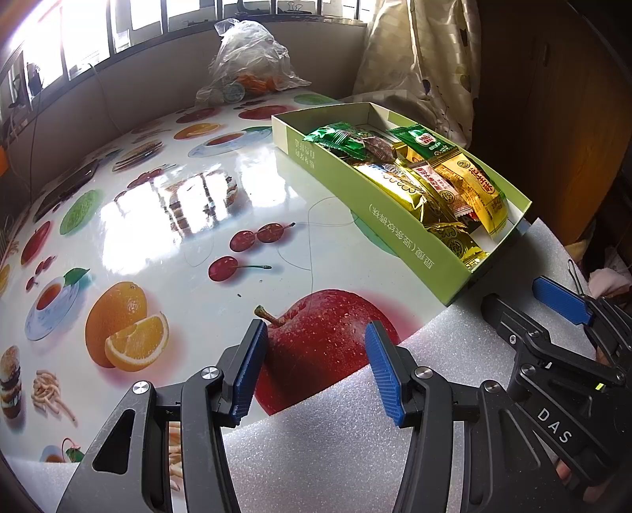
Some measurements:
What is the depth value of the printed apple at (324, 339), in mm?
Depth: 124 mm.
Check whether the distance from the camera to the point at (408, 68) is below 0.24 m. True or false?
false
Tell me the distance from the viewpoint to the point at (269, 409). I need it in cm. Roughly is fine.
It's about 10 cm away.
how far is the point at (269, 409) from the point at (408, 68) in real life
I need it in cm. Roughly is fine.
roughly 82 cm
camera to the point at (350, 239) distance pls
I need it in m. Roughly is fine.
About 0.17 m from the camera.
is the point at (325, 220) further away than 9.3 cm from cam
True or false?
true
